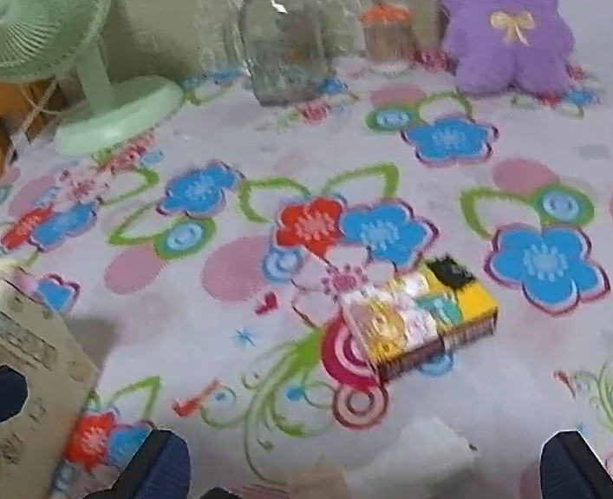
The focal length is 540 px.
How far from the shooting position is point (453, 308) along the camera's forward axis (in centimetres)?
27.0

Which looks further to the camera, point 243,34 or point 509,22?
point 243,34

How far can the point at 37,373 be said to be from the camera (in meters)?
0.26

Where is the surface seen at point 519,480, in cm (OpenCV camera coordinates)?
(9.6, 10.5, 21.4)

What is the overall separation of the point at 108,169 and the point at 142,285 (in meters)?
0.21

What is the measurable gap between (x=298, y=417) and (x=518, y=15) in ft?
1.42

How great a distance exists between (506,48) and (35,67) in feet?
1.56

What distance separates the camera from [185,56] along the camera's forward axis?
0.68 meters

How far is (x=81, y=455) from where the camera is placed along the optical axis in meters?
0.27

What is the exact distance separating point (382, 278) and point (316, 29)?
317mm

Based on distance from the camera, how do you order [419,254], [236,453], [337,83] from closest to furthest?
[236,453], [419,254], [337,83]

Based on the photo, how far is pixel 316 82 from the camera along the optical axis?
55.1cm

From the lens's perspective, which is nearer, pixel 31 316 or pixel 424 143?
pixel 31 316

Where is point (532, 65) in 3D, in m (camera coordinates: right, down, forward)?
(0.219, -0.187, 0.475)

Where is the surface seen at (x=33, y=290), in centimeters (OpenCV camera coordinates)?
(-14.6, 1.9, 25.8)

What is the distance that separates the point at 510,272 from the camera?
0.31m

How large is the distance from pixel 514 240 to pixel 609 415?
14.2cm

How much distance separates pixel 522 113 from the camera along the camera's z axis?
468mm

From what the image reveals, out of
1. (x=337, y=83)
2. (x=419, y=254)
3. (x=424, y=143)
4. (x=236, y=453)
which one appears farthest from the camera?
(x=337, y=83)

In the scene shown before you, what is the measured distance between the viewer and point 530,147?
42.0 centimetres

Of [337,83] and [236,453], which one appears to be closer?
[236,453]

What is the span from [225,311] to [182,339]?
3.3 centimetres

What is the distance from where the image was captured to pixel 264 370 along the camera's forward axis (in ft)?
0.97
